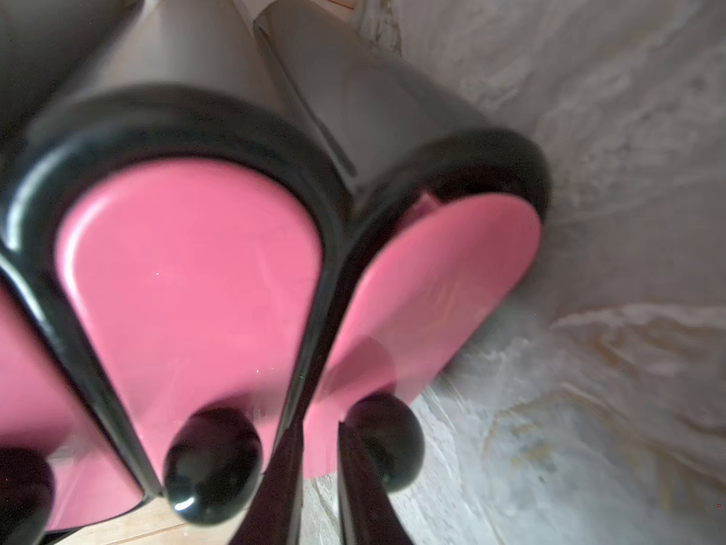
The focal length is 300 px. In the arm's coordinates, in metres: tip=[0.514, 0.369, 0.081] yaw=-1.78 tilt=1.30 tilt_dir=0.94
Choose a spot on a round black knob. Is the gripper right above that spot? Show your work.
Round black knob: pixel (214, 455)
Spot straight below the gripper: (324, 442)
Offset right in the picture ≈ -0.004 m
Offset up in the picture ≈ -0.001 m
Picture right, in the arm's axes = (cos(yaw), sin(yaw)) = (cos(-1.78), sin(-1.78)) = (-0.208, -0.978)
Picture up, in the arm's axes = (-sin(yaw), cos(yaw)) = (0.978, -0.208)
Move = offset right × picture right + offset up × picture up = -0.004 × (-0.208, -0.978) + (-0.001) × (0.978, -0.208) = (0.000, 0.004) m
Target = tip + move = (0.514, 0.369) + (0.000, 0.004) = (0.514, 0.373) m
Length of the move = √(0.000² + 0.004²) = 0.004 m
Lined up (within 0.02 m)? 0.004 < 0.02, so yes
